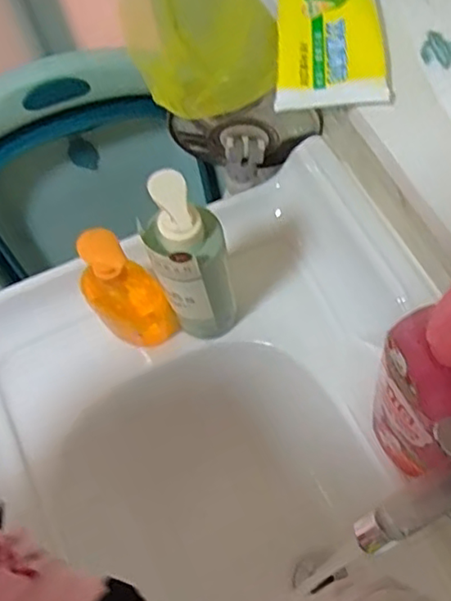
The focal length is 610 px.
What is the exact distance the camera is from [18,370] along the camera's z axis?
27.21 inches

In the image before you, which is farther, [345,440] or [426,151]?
[345,440]

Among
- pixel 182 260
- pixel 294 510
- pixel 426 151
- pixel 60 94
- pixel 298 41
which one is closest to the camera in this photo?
pixel 426 151

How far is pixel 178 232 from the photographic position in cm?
52.1

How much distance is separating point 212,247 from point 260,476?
0.27 m

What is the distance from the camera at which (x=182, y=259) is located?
1.677 ft

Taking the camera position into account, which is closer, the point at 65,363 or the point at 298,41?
the point at 298,41

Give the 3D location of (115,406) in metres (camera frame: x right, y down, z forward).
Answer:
(-0.117, 0.120, 0.688)

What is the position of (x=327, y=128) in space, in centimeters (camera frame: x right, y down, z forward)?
(11.9, -19.1, 70.1)

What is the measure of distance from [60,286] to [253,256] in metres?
0.21

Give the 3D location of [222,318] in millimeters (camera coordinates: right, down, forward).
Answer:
(0, 22, 636)

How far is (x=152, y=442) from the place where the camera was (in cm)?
68.6

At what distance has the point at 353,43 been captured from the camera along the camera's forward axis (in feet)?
1.08

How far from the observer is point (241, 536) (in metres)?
0.64

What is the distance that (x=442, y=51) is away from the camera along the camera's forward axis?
31.7 cm

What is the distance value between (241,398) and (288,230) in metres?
0.20

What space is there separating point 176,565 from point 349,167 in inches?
18.53

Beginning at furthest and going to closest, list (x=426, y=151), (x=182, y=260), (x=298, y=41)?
(x=182, y=260)
(x=298, y=41)
(x=426, y=151)

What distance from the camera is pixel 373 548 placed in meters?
0.43

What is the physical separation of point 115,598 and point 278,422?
13.50 inches

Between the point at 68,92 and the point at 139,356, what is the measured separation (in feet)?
1.34

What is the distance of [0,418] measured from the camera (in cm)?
68.0

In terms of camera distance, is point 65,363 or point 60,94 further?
point 60,94
